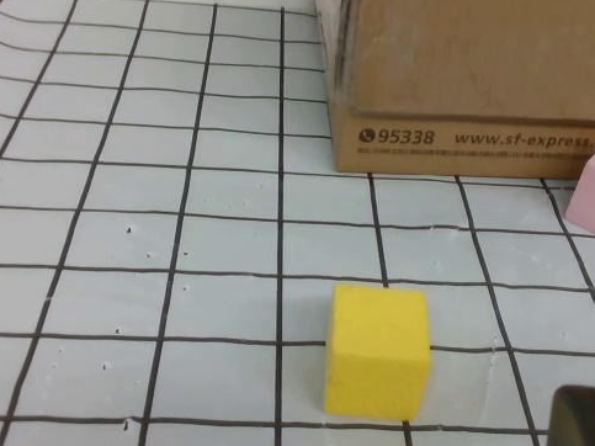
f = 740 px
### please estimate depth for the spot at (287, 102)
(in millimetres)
473 mm

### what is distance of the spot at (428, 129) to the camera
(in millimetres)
392 mm

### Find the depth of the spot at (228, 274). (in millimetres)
348 mm

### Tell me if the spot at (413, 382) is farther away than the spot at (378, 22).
Nope

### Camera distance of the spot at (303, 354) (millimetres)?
312 mm

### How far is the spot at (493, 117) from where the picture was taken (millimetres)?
386 mm

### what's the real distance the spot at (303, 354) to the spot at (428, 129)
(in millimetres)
147 mm

